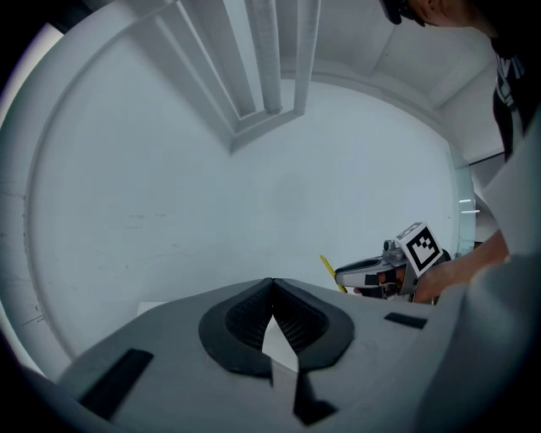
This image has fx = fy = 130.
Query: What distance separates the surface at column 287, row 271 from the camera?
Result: 79.7 centimeters
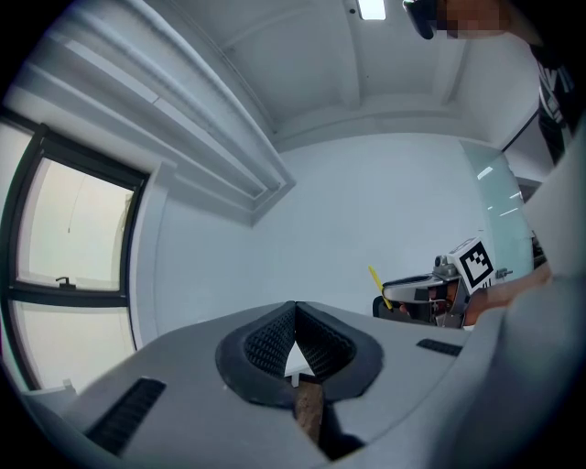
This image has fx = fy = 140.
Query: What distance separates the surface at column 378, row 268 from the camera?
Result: 95.0 centimeters
